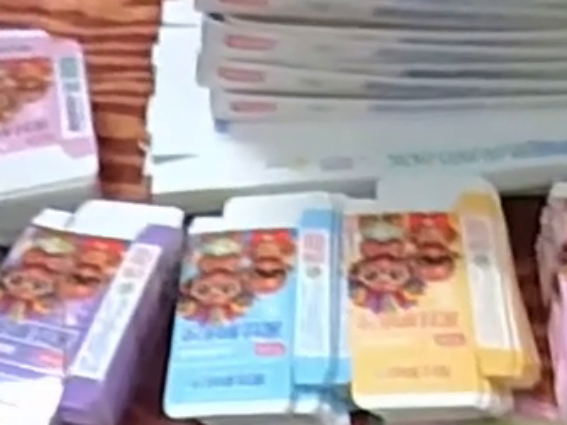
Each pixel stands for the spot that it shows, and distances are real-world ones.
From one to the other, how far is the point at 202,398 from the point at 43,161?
0.617 ft

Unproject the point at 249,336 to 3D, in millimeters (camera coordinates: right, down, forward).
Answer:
(-18, 65, 549)

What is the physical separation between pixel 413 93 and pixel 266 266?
13.8cm

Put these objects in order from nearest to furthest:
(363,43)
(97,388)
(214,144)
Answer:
(97,388) < (363,43) < (214,144)

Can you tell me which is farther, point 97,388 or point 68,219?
point 68,219

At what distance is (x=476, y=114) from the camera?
2.057ft

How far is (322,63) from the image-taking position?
1.975 ft

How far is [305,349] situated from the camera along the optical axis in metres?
0.54

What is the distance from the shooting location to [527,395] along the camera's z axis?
55.7 cm

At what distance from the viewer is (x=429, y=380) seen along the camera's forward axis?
0.53m

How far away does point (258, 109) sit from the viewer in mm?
646

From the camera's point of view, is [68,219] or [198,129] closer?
[68,219]

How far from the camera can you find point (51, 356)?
0.53 meters

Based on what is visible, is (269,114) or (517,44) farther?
(269,114)

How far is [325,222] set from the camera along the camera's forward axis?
594mm

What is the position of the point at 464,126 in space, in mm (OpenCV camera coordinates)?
(110, -53, 628)

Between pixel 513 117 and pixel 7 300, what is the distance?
1.028ft

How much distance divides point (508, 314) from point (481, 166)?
0.10m

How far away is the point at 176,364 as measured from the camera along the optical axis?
21.46 inches

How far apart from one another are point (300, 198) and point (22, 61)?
0.22 meters

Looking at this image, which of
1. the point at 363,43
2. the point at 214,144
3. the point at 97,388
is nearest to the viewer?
the point at 97,388

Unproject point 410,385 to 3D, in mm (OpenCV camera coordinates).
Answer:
(65, 88, 533)

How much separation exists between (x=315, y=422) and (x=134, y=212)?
15.8 cm
